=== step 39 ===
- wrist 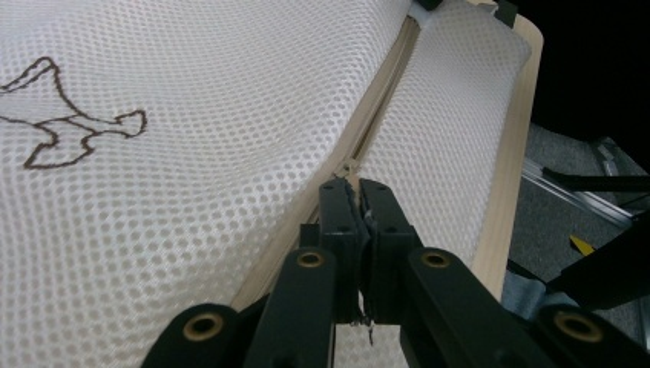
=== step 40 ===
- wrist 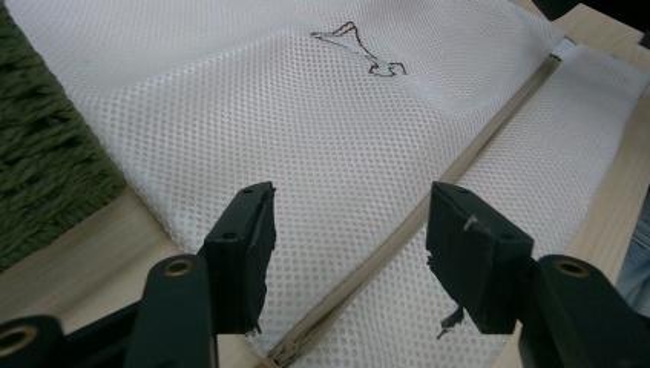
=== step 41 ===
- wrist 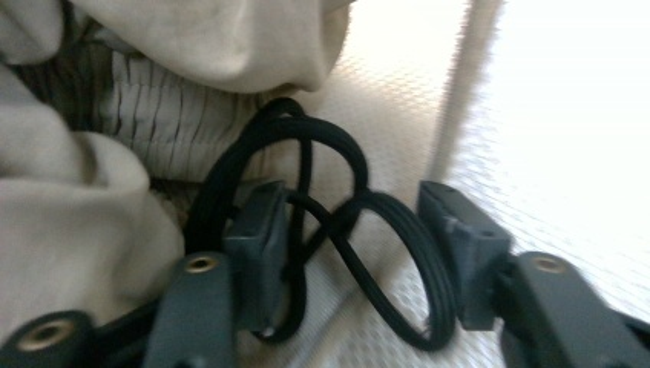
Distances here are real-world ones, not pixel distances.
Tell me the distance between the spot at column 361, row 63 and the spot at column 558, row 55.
10.1 centimetres.

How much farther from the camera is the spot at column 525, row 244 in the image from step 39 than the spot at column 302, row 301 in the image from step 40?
84.9 centimetres.

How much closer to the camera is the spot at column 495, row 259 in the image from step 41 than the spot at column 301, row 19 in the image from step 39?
14.5 centimetres.

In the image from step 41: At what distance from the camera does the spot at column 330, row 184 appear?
15.6 centimetres.

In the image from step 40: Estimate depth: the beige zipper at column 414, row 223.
18.6 centimetres.

